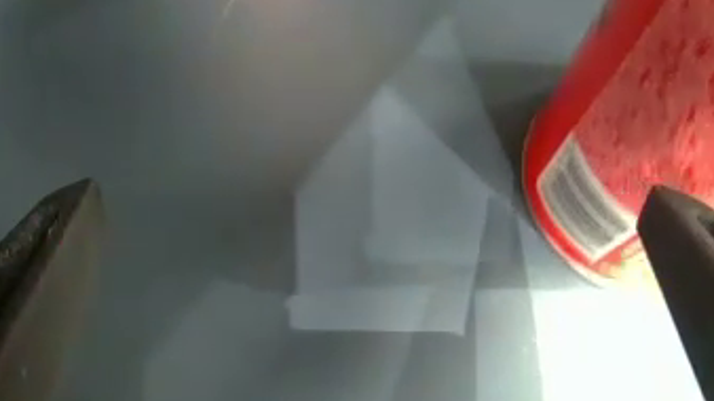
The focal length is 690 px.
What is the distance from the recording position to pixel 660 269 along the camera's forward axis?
11.9 centimetres

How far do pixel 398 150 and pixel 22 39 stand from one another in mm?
118

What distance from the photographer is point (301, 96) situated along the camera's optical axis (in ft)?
0.66

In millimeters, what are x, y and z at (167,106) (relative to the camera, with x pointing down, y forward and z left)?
(-27, 201, 55)

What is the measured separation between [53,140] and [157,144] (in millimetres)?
31

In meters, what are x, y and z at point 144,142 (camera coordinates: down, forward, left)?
(-0.017, 0.198, 0.061)

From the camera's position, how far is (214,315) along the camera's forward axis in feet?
0.60

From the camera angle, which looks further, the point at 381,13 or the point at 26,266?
the point at 381,13

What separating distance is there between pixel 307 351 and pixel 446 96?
0.268ft

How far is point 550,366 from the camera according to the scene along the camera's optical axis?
180mm

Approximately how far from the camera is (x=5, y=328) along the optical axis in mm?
83

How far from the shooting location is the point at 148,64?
0.674 ft

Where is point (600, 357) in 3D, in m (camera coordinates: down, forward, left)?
(0.041, 0.181, -0.062)

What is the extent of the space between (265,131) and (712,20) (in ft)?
0.41

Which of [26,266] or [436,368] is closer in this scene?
[26,266]

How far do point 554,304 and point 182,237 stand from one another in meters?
0.10

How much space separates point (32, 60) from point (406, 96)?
0.367 feet

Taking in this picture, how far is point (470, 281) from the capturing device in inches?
7.33

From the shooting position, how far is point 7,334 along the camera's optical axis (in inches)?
3.23

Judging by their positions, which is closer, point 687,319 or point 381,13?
point 687,319

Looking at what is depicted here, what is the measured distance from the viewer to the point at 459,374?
17.9 centimetres
